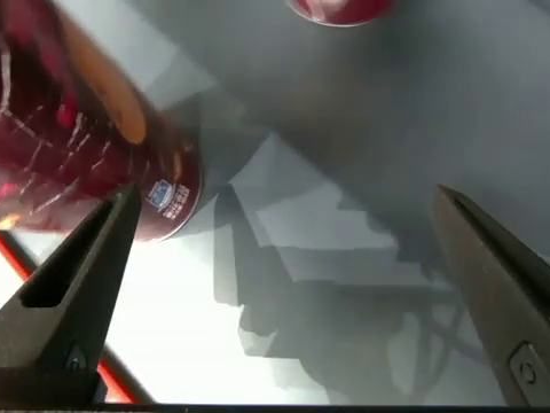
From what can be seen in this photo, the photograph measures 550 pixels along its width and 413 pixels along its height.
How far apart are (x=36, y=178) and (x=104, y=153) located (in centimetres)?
2.2

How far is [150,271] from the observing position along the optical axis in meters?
0.199

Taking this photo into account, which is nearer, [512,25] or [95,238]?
[95,238]

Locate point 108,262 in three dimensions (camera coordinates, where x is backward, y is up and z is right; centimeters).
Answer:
(-9.4, -1.4, -4.3)

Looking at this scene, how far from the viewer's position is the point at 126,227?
0.358 feet

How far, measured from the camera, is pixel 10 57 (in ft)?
0.252

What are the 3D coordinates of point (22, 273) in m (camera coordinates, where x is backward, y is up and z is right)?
(-0.194, -0.036, -0.135)

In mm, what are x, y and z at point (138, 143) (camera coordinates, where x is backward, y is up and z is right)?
(-131, 22, -49)

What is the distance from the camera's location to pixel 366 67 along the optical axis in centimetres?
22.2

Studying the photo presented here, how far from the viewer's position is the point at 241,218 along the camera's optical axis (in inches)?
8.05

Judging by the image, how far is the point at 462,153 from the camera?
20.8cm

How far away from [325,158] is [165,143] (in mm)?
92

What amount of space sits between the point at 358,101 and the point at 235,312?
0.446 ft

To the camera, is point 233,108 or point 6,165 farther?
point 233,108

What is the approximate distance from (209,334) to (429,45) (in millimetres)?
205

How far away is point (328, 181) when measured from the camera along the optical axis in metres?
0.207

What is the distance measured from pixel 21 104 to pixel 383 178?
0.170 m

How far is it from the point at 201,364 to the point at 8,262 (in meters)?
0.118

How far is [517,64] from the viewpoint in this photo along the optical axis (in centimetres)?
21.7

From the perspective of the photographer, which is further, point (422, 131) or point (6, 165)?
point (422, 131)

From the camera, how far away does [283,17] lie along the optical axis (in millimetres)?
232
